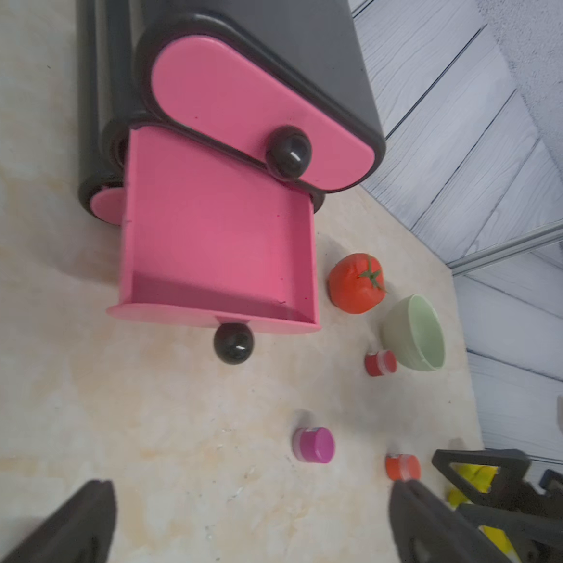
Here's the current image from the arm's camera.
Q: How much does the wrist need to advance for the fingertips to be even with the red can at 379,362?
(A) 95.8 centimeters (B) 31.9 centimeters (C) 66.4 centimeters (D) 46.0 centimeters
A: B
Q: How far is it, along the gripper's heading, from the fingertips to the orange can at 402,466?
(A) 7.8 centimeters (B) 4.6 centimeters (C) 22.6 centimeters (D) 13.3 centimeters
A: C
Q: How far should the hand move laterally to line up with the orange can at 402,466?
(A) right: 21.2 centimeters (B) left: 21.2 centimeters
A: A
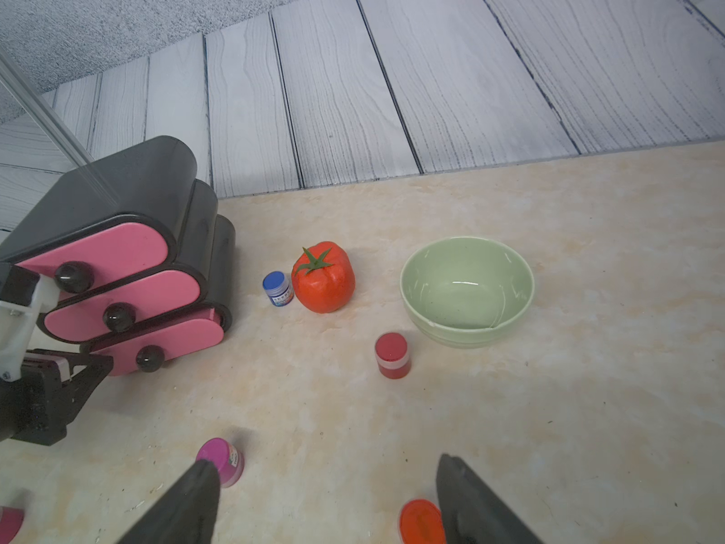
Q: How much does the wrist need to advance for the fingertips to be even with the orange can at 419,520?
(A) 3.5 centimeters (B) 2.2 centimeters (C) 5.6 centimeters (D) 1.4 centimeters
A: C
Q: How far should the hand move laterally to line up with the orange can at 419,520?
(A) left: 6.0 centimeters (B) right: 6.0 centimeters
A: B
